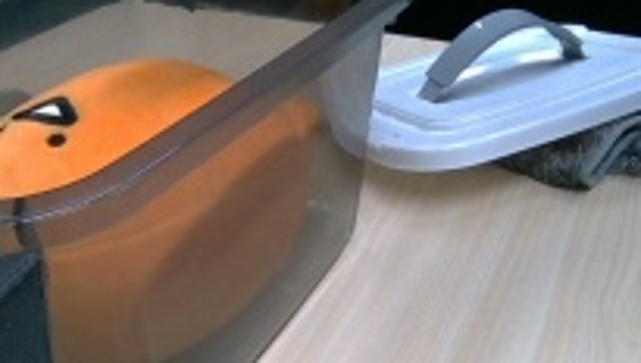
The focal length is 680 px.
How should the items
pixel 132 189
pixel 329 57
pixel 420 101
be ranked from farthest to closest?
pixel 420 101 > pixel 329 57 > pixel 132 189

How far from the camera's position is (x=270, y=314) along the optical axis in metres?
0.280

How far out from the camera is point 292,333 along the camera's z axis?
0.295m

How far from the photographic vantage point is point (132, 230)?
0.184 m

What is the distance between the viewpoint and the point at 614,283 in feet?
1.055

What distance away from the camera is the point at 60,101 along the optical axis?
0.235 meters

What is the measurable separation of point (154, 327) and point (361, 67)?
0.144 metres

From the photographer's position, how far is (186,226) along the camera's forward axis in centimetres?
20.5

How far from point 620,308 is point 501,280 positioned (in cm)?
5.3

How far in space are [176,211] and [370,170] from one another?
0.228 m

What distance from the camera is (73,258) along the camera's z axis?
17.4cm

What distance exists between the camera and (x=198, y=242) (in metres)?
0.213

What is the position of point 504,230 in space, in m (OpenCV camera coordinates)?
(0.097, 0.026, 0.360)

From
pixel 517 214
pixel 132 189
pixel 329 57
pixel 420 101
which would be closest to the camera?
pixel 132 189

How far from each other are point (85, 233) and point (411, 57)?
439 millimetres

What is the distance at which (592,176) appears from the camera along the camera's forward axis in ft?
1.276

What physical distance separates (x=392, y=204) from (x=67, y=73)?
7.23 inches

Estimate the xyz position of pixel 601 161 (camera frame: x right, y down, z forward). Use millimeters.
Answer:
(160, -11, 394)

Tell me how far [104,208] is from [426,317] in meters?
0.181

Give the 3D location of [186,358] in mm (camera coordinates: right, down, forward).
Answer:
(-46, 60, 226)

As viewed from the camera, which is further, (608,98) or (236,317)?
(608,98)

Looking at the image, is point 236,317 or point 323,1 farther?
point 323,1

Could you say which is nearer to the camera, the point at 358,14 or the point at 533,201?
the point at 358,14
